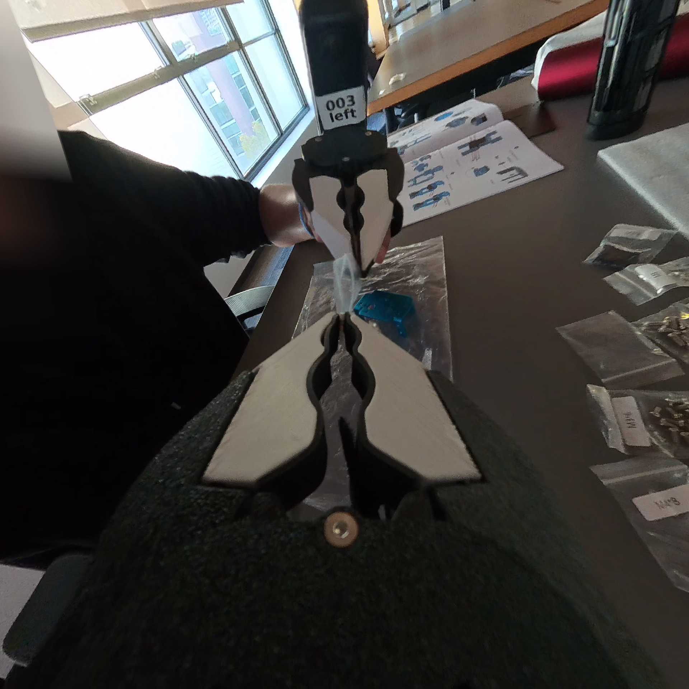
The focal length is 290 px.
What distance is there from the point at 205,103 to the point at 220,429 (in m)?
3.361

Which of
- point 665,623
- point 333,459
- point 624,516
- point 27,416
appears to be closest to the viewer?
point 665,623

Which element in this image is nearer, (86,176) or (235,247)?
(86,176)

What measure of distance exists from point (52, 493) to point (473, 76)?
1.321 metres

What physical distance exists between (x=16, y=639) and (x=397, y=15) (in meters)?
6.581

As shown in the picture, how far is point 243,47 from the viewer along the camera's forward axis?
2917 mm

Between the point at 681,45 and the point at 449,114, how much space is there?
33.3cm

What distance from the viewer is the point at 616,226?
26.2 cm

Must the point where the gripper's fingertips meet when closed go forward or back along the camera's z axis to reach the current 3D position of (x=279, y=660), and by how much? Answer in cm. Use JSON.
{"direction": "back", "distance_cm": 11.4}

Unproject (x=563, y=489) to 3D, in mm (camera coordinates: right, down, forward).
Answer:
(124, 82, 164)

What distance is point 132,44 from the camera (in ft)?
6.179

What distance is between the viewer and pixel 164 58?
2.096 metres

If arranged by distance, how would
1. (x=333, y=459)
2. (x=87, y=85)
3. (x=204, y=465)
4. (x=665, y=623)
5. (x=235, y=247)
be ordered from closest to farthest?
(x=204, y=465), (x=665, y=623), (x=333, y=459), (x=235, y=247), (x=87, y=85)

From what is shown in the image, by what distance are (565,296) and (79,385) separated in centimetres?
45.0

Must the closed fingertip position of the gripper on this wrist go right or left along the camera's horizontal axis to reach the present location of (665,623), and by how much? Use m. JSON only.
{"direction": "right", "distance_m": 0.138}

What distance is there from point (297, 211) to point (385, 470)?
44.7 centimetres

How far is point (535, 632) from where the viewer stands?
0.040 m

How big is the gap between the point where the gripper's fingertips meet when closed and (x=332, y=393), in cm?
13.2

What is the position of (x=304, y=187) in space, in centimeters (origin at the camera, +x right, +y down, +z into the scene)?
(-3.1, -12.2, 22.6)

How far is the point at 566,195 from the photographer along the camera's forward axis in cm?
31.6

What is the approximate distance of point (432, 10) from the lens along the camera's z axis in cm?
412.3

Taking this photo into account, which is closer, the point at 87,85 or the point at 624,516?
the point at 624,516

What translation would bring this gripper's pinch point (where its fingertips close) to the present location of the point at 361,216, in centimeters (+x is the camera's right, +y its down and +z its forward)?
(1.3, -7.4, 5.0)

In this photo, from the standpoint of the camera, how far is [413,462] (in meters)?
0.067

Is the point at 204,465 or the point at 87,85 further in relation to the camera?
the point at 87,85

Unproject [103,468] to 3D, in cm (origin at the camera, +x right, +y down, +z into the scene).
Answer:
(-25.1, 12.9, 30.1)

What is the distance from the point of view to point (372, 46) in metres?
3.904
